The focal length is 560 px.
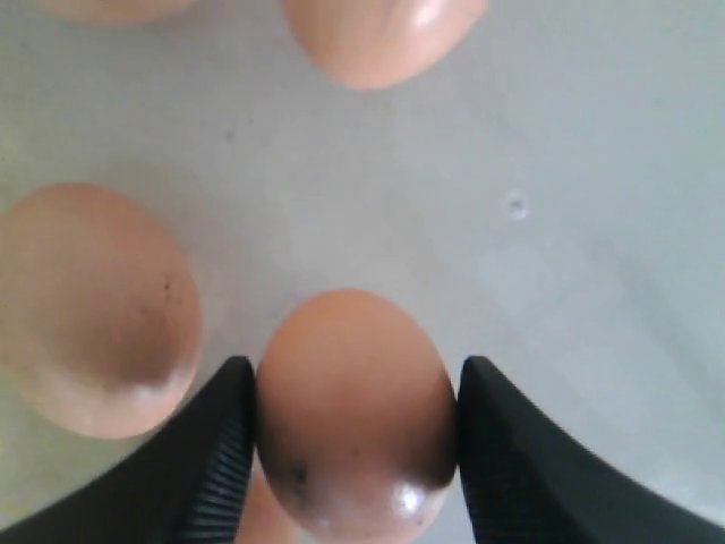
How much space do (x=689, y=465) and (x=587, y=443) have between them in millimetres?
35

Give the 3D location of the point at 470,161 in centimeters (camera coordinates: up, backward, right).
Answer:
(2.3, -14.3, 2.8)

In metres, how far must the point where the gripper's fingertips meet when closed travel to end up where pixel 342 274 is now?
0.04

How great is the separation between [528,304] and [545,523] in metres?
0.09

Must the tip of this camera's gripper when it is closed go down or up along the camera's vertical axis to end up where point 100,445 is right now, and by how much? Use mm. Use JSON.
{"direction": "down", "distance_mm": 26}

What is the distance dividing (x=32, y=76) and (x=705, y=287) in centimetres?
18.3

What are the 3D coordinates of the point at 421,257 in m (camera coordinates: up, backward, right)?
(-0.002, -0.152, 0.017)

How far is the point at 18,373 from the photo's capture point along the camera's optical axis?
0.12 m

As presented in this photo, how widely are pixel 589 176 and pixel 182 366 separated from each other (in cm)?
11.1

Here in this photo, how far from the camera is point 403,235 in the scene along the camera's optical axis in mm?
149

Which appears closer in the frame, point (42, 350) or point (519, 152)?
point (42, 350)

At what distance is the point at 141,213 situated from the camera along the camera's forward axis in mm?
131

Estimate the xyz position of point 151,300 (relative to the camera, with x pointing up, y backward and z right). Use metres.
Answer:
(-0.011, -0.120, -0.045)

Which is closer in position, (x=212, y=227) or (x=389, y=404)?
(x=389, y=404)

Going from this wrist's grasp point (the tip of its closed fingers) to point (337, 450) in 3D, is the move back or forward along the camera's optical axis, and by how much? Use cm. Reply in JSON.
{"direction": "back", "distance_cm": 2.2}

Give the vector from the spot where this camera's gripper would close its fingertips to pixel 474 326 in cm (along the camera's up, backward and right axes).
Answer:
(1.0, -3.9, 3.3)

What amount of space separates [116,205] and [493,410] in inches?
3.57

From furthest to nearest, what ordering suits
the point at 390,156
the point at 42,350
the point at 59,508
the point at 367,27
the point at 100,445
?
the point at 100,445 → the point at 390,156 → the point at 42,350 → the point at 367,27 → the point at 59,508

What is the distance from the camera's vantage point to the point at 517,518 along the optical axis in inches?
3.33

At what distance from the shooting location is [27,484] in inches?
6.58

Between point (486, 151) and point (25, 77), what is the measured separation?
0.11 meters

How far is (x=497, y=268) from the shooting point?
0.15 meters

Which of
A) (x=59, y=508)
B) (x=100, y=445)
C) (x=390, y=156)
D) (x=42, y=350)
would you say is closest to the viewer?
(x=59, y=508)

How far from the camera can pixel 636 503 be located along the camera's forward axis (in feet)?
0.23

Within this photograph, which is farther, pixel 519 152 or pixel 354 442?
pixel 519 152

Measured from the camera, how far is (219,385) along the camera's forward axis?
0.335 ft

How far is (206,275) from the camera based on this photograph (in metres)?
0.15
